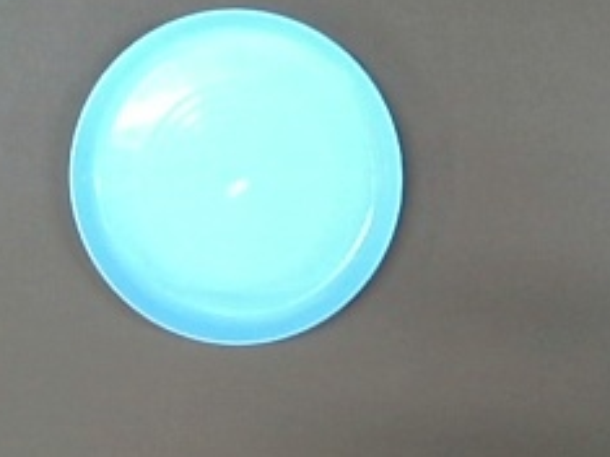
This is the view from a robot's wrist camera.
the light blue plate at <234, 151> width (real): 0.184 m
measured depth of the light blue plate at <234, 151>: 0.572 m
